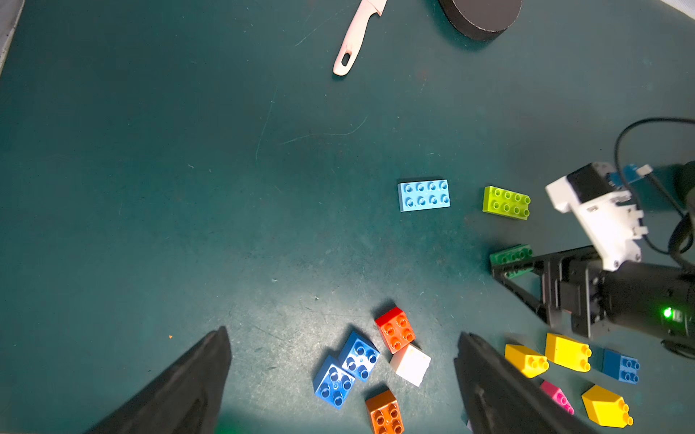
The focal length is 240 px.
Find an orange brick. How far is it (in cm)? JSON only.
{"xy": [382, 405], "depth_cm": 25.8}
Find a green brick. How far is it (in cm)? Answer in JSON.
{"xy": [503, 202], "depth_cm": 31.2}
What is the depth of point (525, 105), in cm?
34.1
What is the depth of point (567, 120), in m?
0.355
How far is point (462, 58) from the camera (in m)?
0.324
